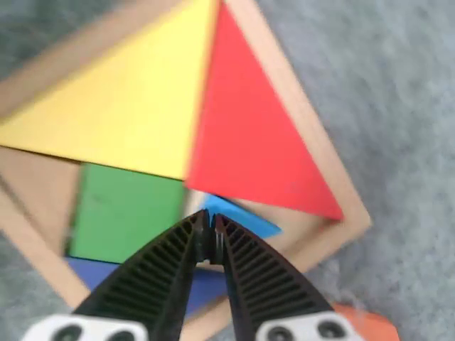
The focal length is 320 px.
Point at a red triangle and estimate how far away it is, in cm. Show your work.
Position in the image: (249, 149)
Endpoints: (191, 160), (285, 109)
Span in pixels = √((285 - 191)² + (160 - 109)²) = 107 px
Real span ≈ 4.2 cm
Distance from the camera = focal length · real span / span in pixels = 320 · 4.2 / 107 = 12.6 cm
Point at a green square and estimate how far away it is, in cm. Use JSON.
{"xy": [124, 214], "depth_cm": 12.0}
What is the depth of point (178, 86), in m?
0.117
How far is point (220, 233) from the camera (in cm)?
11.6
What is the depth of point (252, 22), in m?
0.119
